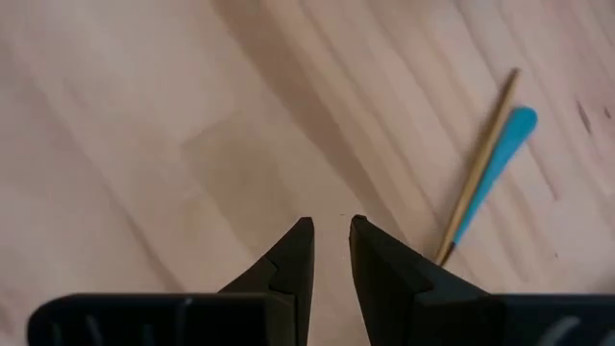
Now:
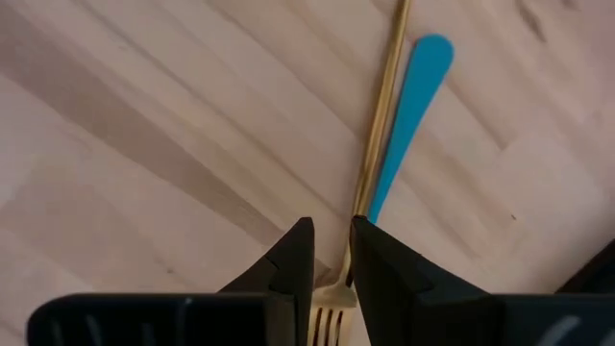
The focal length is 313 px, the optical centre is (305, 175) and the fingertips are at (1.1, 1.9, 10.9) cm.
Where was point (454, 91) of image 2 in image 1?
[530, 151]
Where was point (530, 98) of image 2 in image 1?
[578, 169]
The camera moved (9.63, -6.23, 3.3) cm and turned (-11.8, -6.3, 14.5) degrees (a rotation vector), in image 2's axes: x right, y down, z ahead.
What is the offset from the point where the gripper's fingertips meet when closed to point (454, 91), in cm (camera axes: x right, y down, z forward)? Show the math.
In image 1: (530, 151)
Lens distortion: small
Without the rotation = (530, 151) rotated by (11.8, 6.3, -14.5) degrees = (579, 9)
Disparity in x = 579 - 454 = 125 px
Pixels from centre = 579 - 305 = 274 px
Depth = (focal length * move right - pixels from centre * move ahead) / disparity = (313 * 9.63 - 274 * 3.3) / 125 = (3014.19 - 904.2) / 125 = 2109.99 / 125 = 16.9 cm
Right of the camera = (x - centre x) * depth / focal length = (454 - 305) * 16.9 / 313 = 8.0 cm
Down from the camera = (y - centre y) * depth / focal length = (91 - 175) * 16.9 / 313 = -4.5 cm
From the fingertips = (right, down, depth) - fingertips = (8.0, -4.5, 16.9) - (1.1, 1.9, 10.9) = (6.9, -6.4, 6.0) cm
Would the fingertips close on that exact spot? no
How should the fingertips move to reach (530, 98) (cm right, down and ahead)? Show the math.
In image 1: (578, 169)
Lens distortion: small
Without the rotation = (578, 169) rotated by (11.8, 6.3, -14.5) degrees = (641, 13)
Disparity in x = 641 - 530 = 111 px
Pixels from centre = 641 - 305 = 336 px
Depth = (focal length * move right - pixels from centre * move ahead) / disparity = (313 * 9.63 - 336 * 3.3) / 111 = (3014.19 - 1108.8) / 111 = 1905.39 / 111 = 17.2 cm
Right of the camera ≈ 12.6 cm
Down from the camera ≈ -4.3 cm
From the fingertips = (right, down, depth) - fingertips = (12.6, -4.3, 17.2) - (1.1, 1.9, 10.9) = (11.5, -6.2, 6.3) cm
Would the fingertips close on that exact spot? no
